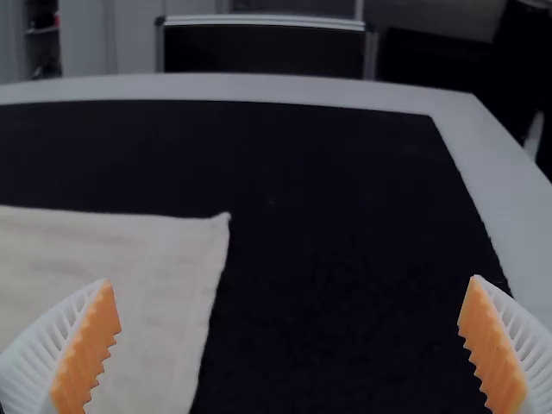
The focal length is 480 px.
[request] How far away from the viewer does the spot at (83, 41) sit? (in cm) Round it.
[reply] 325 cm
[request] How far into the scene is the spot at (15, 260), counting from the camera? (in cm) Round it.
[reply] 42 cm
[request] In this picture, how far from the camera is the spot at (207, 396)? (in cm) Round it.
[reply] 31 cm
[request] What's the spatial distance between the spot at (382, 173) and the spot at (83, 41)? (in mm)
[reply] 3416 mm
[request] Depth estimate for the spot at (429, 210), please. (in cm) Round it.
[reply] 54 cm
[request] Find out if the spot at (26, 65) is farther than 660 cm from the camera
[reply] no
